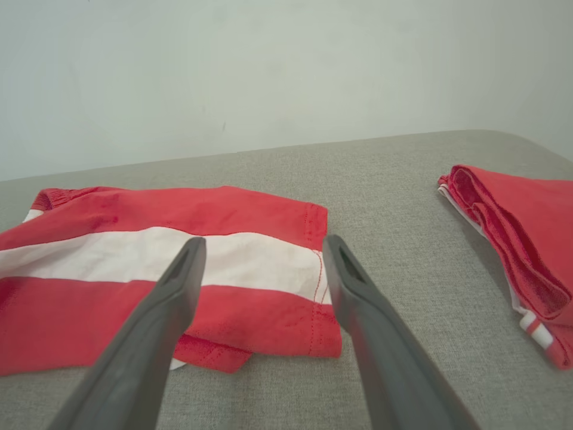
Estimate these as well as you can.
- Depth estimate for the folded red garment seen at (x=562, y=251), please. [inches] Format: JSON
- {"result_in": 6.8}
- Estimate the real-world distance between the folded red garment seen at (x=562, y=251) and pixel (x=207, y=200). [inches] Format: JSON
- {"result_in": 9.2}
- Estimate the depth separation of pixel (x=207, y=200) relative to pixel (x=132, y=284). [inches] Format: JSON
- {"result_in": 1.7}
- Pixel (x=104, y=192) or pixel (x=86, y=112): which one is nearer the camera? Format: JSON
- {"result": "pixel (x=104, y=192)"}
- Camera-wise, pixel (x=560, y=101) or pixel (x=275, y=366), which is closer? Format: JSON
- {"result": "pixel (x=275, y=366)"}
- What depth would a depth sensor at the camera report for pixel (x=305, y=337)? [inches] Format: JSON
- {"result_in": 6.3}
